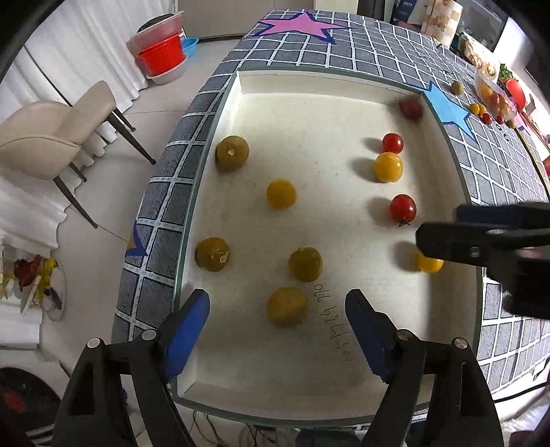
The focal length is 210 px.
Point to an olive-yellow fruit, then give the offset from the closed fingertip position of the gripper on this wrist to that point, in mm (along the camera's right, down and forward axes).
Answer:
(286, 307), offset (6, 7, -14)

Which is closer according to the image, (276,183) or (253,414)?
(253,414)

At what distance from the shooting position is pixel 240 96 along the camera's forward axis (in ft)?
0.64

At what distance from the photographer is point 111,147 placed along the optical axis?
3.071 feet

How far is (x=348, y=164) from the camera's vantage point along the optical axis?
16.4cm

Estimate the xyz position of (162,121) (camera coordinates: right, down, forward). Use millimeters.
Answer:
(-646, -636, 945)

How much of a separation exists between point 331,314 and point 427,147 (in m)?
0.19

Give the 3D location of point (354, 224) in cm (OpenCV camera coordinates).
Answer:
(5.7, -0.7, 14.8)

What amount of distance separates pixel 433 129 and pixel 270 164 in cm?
17.3

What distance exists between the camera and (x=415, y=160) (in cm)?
16.4

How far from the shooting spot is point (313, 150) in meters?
0.17

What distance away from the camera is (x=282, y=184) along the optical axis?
144mm

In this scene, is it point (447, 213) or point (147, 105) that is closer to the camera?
point (447, 213)

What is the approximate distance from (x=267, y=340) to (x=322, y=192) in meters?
0.11

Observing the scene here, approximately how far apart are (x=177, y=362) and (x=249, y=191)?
128 millimetres

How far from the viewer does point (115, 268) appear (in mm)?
722

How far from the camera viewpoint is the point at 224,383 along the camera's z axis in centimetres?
12.2

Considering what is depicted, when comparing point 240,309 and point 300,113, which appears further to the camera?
point 300,113
